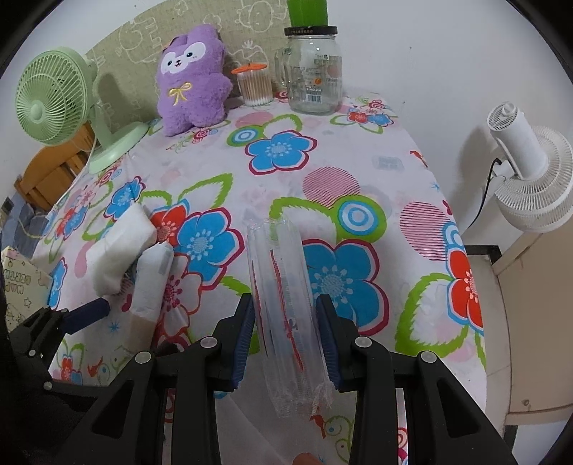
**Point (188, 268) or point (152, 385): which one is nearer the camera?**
point (152, 385)

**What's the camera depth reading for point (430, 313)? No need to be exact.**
5 inches

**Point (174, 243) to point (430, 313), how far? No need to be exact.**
8 inches

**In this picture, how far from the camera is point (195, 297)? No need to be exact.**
6 inches

